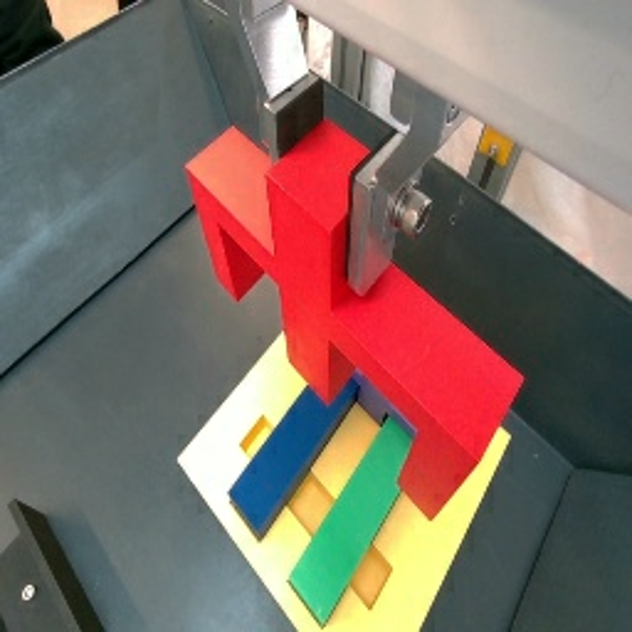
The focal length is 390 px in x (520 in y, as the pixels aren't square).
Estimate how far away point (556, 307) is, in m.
0.338
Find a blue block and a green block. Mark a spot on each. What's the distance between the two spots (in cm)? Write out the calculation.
Blue block: at (295, 445), depth ≈ 34.3 cm
Green block: at (359, 507), depth ≈ 32.1 cm
Gap across the image ≈ 6.4 cm
Depth gap = 34.3 - 32.1 = 2.2 cm
Distance = sqrt(gap across the image^2 + depth gap^2) = sqrt(6.4^2 + 2.2^2) = 6.8 cm
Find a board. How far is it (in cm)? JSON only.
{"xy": [228, 440], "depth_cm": 37.3}
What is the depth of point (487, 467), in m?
0.363
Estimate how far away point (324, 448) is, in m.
0.367
